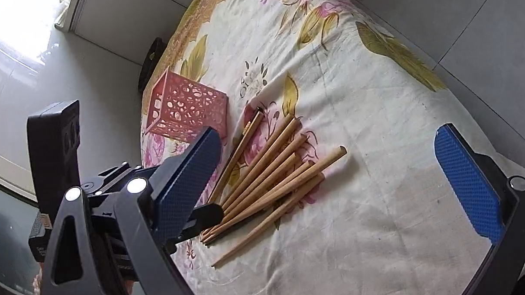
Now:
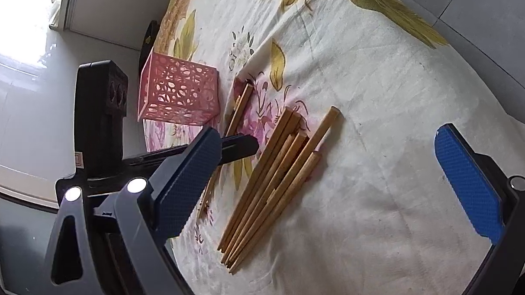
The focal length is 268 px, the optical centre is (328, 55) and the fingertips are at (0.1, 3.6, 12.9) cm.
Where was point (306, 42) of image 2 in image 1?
[320, 78]
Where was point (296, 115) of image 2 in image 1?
[305, 143]
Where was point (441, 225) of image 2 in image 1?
[435, 242]
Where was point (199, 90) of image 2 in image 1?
[208, 112]
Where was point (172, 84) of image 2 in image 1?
[181, 103]
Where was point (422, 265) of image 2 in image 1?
[416, 279]
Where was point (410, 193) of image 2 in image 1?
[408, 214]
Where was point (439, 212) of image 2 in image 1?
[434, 231]
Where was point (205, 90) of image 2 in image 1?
[214, 113]
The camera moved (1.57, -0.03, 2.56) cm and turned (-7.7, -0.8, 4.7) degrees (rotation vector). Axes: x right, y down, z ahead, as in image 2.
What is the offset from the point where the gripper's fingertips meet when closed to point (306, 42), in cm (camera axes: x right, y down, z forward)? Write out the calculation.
Same point in image 1: (320, 78)
Lens distortion: small
With the camera's turn undone = (320, 78) rotated by (7.7, 0.8, -4.7) degrees = (324, 42)
Shift in x = 324 − 306 = 18 px
Pixels from centre = 324 − 328 = -4 px
Depth = (focal length × move right − pixels from centre × move ahead) / shift = (268 × 1.57 − (-4) × 2.56) / 18 = (420.76 − (-10.24)) / 18 = 431 / 18 = 23.9 cm
Right of the camera = (x − centre x) × depth / focal length = (306 − 328) × 23.9 / 268 = -2.0 cm
Down from the camera = (y − centre y) × depth / focal length = (42 − 55) × 23.9 / 268 = -1.2 cm
Offset = (right, down, depth) − fingertips = (-2.0, -1.2, 23.9) − (0.1, 3.6, 12.9) = (-2.1, -4.8, 11.0) cm
Between the fingers? no
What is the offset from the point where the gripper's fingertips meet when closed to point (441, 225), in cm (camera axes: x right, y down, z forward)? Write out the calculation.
Same point in image 1: (435, 242)
Lens distortion: too large to triangulate
Depth by eye ≈ 12.2 cm
Right of the camera ≈ 6.5 cm
Down from the camera ≈ 9.9 cm
Offset = (right, down, depth) − fingertips = (6.5, 9.9, 12.2) − (0.1, 3.6, 12.9) = (6.4, 6.3, -0.7) cm
Between the fingers? no
